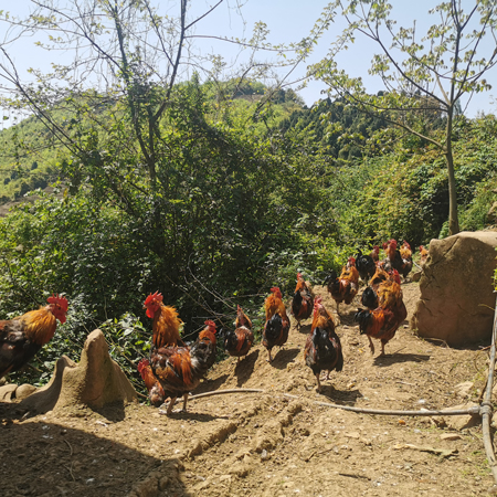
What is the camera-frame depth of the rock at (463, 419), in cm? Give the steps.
Opposite edges: (443, 418), (479, 406)
Real size across the view: about 37.8 cm
Apparent size = sqrt((479 - 443)^2 + (418 - 406)^2) = 38 px
Focal length: about 400 px
Depth = focal length * real size / apparent size = 400 * 37.8 / 38 = 397.9 cm
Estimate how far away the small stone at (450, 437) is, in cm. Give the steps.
Opposite edges: (440, 436), (460, 436)
Real size across the view: about 19.5 cm
Apparent size = 460 - 440 = 20 px
Depth = focal length * real size / apparent size = 400 * 19.5 / 20 = 390.0 cm
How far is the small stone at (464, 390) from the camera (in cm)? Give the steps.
Opposite edges: (454, 387), (472, 387)
Real size across the view: about 20.7 cm
Apparent size = 472 - 454 = 18 px
Depth = focal length * real size / apparent size = 400 * 20.7 / 18 = 460.0 cm
